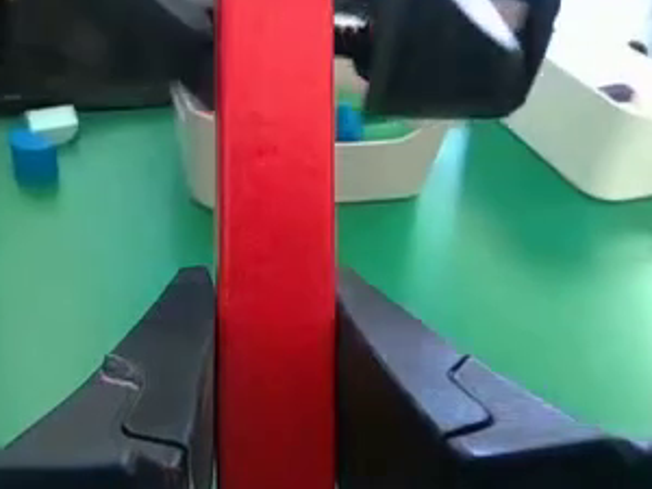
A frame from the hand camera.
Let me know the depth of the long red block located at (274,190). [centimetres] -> Roughly 9.1 centimetres.
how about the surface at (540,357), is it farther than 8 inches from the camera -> Yes.
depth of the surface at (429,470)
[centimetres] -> Roughly 6.8 centimetres.
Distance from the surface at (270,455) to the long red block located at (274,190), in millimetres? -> Roughly 33 millimetres.
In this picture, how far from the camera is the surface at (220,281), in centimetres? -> Roughly 8.9 centimetres.
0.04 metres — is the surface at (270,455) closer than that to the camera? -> No.
